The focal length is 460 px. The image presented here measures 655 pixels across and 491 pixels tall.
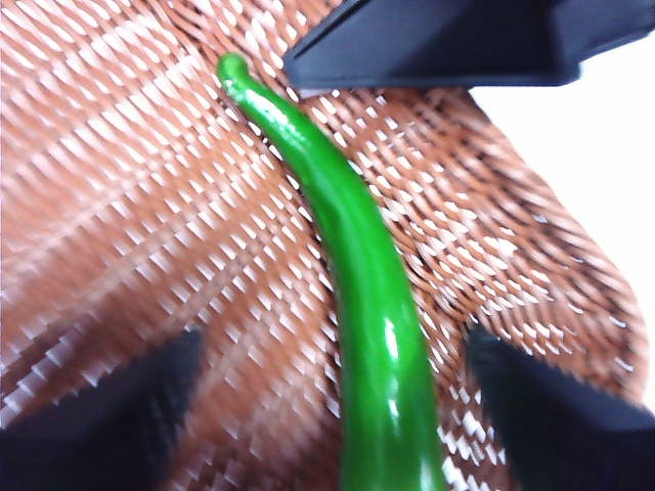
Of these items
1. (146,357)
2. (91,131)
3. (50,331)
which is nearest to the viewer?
(146,357)

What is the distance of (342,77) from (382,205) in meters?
0.041

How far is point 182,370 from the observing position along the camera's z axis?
91 millimetres

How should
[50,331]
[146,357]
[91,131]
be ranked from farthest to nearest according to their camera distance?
[91,131]
[50,331]
[146,357]

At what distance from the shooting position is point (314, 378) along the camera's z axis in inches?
5.12

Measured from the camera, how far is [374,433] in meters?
0.096

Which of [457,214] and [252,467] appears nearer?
[252,467]

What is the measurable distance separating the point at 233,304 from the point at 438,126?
7.6 cm

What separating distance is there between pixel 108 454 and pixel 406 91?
111 mm

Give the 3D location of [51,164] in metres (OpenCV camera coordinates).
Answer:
(-0.075, -0.022, 0.124)

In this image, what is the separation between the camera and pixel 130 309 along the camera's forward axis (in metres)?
0.118

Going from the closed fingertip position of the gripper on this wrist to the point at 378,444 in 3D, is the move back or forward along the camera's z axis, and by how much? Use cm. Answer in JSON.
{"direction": "back", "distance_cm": 2.8}

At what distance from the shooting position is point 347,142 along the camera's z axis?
0.147 m

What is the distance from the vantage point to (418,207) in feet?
0.471

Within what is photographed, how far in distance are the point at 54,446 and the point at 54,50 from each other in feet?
0.411

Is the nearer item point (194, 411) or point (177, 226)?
point (194, 411)

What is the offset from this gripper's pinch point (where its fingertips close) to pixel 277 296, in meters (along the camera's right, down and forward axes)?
(-0.016, -0.012, 0.001)

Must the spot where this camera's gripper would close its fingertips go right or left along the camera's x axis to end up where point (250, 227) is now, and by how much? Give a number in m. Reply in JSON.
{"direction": "left", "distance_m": 0.025}

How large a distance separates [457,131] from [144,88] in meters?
0.094

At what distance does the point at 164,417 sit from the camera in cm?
8.1

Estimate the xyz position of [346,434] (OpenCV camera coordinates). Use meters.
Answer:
(0.002, 0.040, 0.098)

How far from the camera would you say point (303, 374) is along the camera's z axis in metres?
0.129

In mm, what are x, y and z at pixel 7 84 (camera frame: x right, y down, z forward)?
(-90, -45, 128)

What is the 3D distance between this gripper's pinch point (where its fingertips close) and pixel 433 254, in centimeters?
4.3

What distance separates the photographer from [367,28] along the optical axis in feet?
0.410

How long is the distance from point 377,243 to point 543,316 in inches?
2.32

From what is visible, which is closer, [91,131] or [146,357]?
[146,357]
